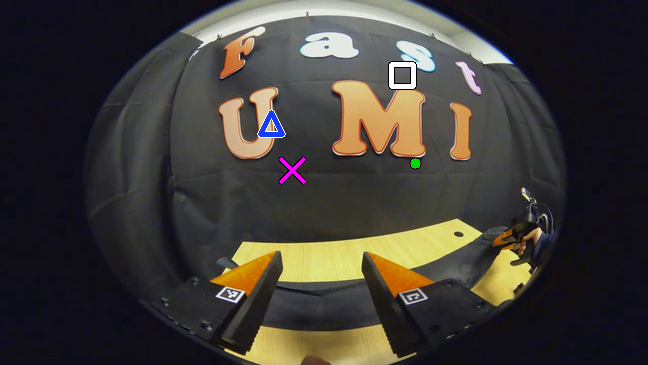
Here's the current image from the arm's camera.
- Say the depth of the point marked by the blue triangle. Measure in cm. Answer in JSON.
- {"value_cm": 59.5}
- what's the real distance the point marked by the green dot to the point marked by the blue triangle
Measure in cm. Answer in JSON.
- {"value_cm": 65.7}
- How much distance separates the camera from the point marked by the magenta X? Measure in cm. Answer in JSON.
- {"value_cm": 64.6}
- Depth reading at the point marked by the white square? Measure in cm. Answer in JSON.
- {"value_cm": 51.2}
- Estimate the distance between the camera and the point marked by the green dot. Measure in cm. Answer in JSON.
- {"value_cm": 64.3}
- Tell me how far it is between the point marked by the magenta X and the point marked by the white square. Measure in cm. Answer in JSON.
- {"value_cm": 71.6}
